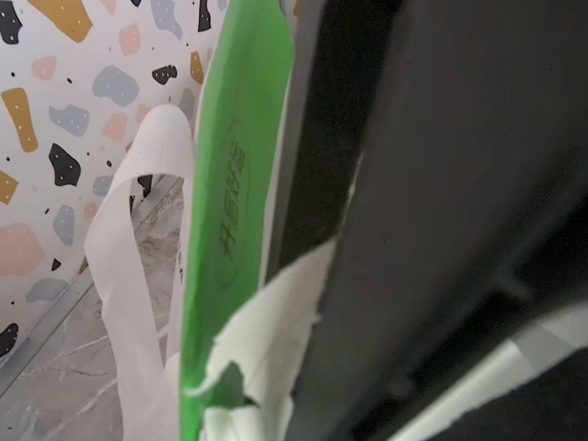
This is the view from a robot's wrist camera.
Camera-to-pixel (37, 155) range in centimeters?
~36.7 cm.

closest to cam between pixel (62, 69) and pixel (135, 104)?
Pixel (62, 69).

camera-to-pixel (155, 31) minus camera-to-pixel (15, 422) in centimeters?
~16.6 cm.

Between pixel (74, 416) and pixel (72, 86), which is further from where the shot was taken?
Pixel (72, 86).

